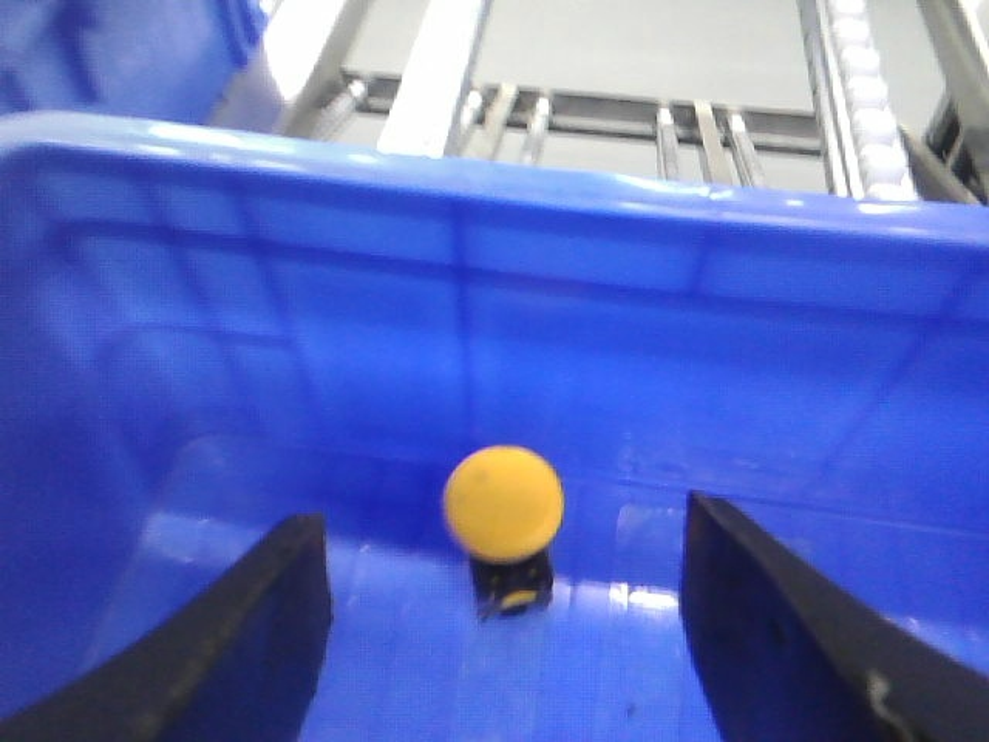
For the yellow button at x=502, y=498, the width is 0.037 m.
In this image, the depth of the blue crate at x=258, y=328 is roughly 0.259 m.
